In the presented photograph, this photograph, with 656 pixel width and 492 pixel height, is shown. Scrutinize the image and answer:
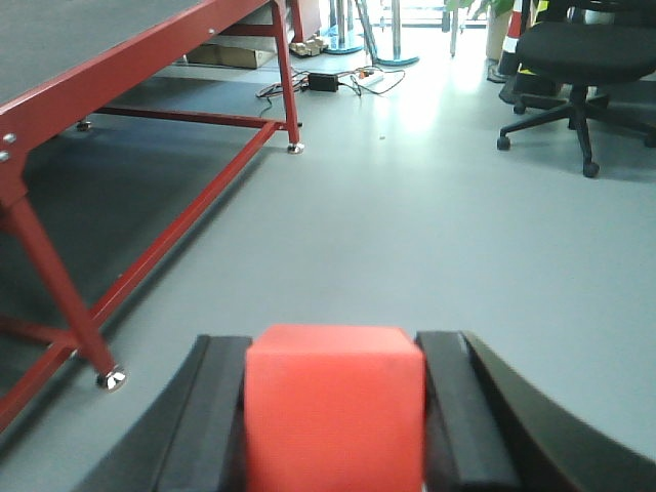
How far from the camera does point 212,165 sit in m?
2.294

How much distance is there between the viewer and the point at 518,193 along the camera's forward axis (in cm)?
191.7

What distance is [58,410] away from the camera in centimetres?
132.0

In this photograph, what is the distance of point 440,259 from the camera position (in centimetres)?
165.3

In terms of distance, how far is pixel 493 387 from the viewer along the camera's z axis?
0.091 metres

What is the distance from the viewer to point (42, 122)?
1.027m

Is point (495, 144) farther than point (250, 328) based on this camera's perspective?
Yes

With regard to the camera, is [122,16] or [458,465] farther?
[122,16]

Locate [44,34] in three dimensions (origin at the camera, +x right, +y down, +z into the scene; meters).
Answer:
(-0.757, -0.512, 1.362)

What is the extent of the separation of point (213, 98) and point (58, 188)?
3.342 ft

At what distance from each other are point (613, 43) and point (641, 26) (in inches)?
11.62

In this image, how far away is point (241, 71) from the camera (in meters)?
3.246

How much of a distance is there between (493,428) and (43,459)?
1.430 metres

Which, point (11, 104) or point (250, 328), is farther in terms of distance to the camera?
point (250, 328)

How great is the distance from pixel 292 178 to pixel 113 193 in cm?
77.4

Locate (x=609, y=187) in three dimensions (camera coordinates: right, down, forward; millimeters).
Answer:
(1046, -145, 1898)

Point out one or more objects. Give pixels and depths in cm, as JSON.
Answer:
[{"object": "small matte red cube", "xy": [334, 420], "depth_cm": 9.0}]

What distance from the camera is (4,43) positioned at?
4.322 ft
